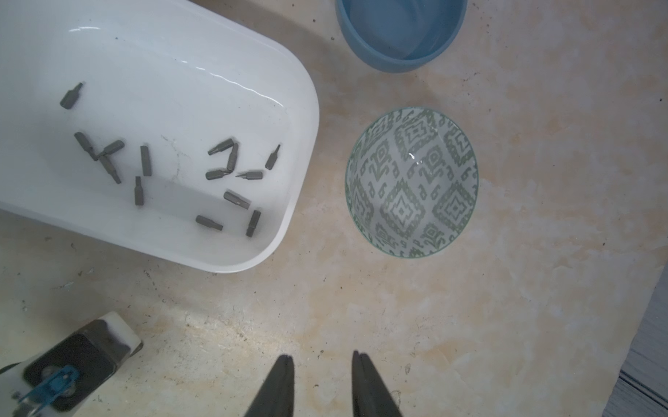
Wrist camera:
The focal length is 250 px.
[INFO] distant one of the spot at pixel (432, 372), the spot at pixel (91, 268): The spot at pixel (432, 372)
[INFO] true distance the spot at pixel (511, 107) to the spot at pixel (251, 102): 280 mm
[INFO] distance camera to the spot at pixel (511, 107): 283 mm
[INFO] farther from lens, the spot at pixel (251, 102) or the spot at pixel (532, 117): The spot at pixel (532, 117)
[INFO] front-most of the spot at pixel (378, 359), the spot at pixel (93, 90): The spot at pixel (93, 90)
